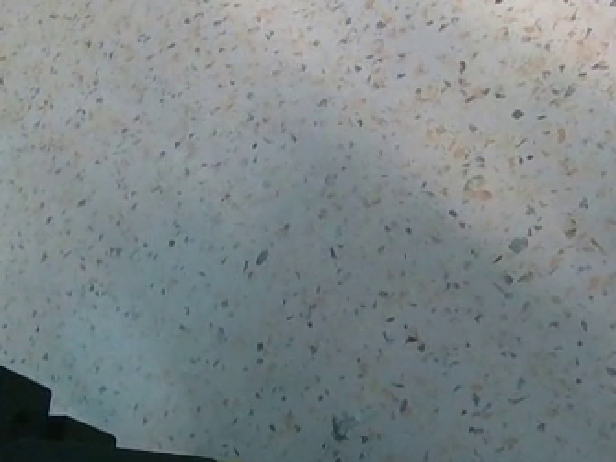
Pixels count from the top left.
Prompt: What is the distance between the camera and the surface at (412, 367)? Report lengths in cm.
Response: That's 19.8 cm.

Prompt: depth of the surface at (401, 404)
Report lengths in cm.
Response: I'd estimate 19.6 cm.

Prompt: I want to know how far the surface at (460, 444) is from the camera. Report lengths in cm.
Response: That's 18.3 cm.

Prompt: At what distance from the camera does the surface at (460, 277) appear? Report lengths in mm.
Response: 198 mm.

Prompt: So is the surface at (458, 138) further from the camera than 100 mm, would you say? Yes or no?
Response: yes

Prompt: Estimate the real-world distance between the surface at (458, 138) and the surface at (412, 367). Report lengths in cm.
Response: Roughly 6.8 cm.

